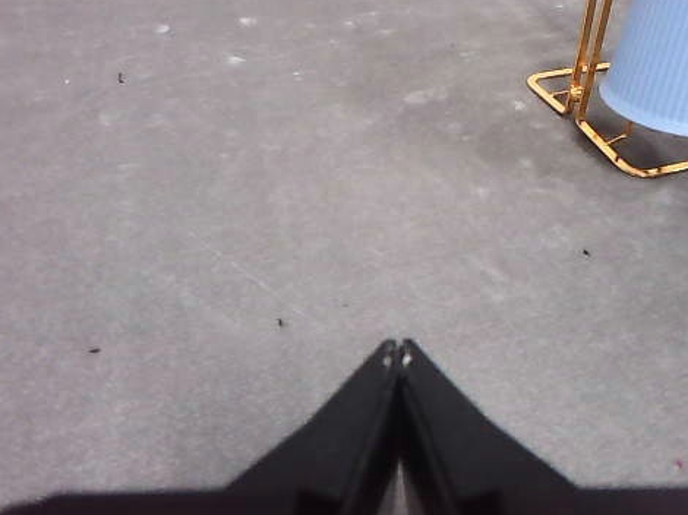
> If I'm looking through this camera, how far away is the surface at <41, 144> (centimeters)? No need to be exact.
39 centimeters
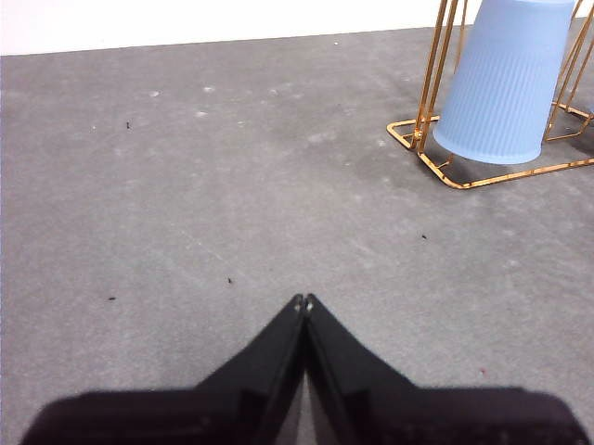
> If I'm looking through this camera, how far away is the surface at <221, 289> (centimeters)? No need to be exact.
27 centimeters
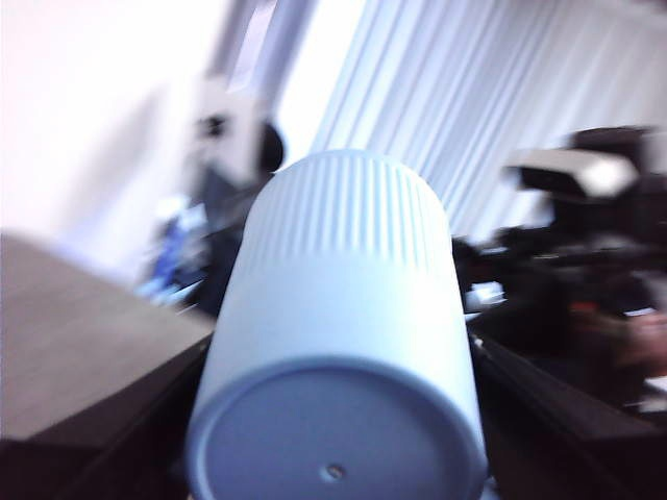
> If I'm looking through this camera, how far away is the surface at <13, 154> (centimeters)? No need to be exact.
85 centimeters
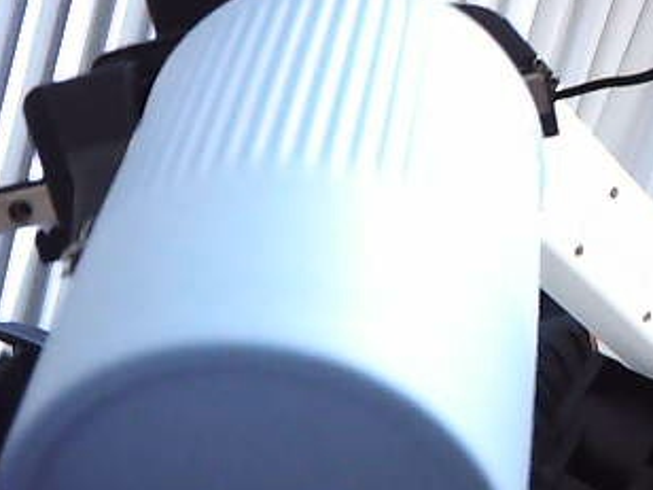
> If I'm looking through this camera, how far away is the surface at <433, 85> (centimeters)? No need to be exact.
12 centimeters
